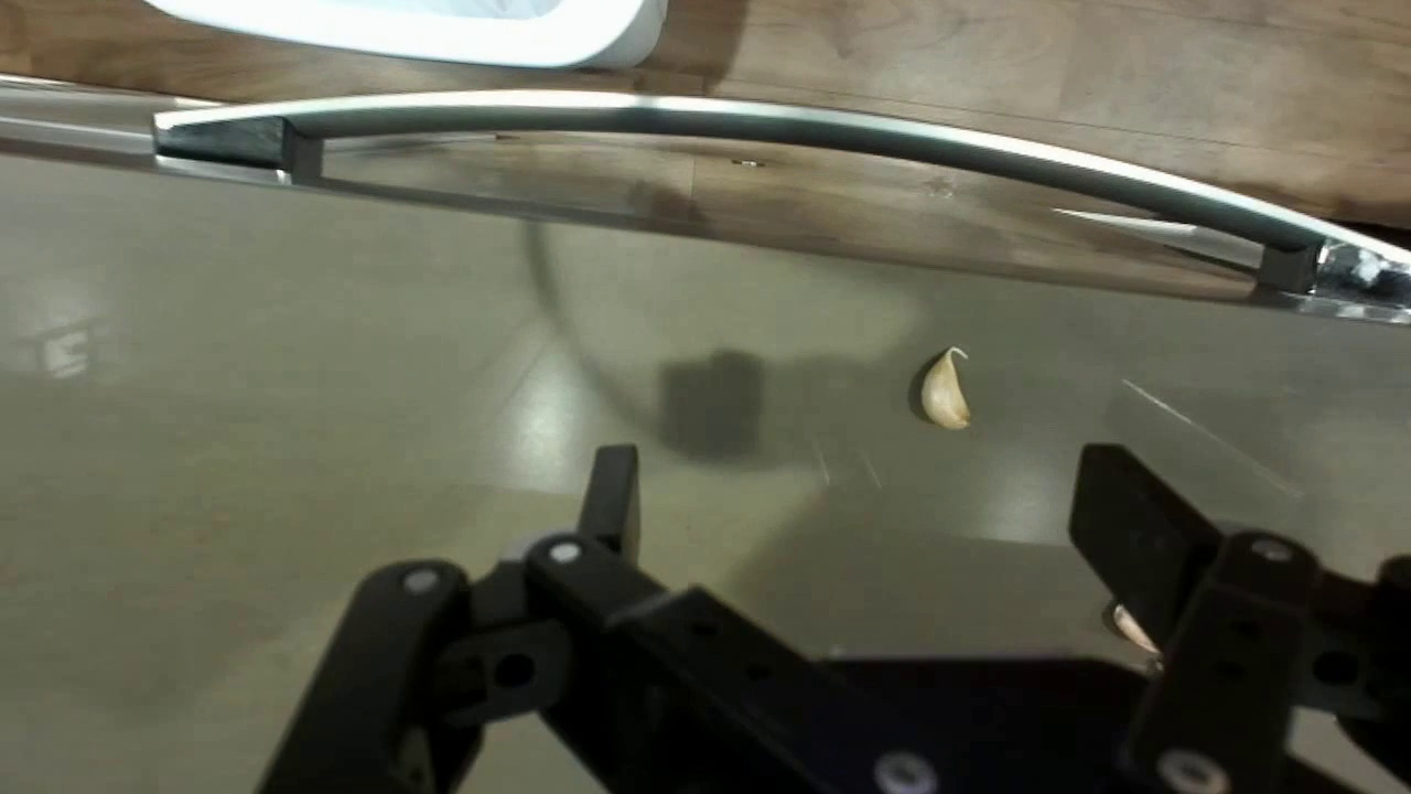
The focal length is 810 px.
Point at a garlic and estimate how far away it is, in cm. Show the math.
Location: (943, 400)
Opposite edges: (943, 354), (946, 428)
Size in the image = sqrt((946 - 943)^2 + (428 - 354)^2) = 74 px
True size ≈ 2.5 cm
Distance from the camera = focal length * true size / size in the image = 810 * 2.5 / 74 = 27.4 cm
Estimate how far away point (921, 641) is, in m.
0.301
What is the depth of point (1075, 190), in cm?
35.5
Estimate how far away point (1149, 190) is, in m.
0.349
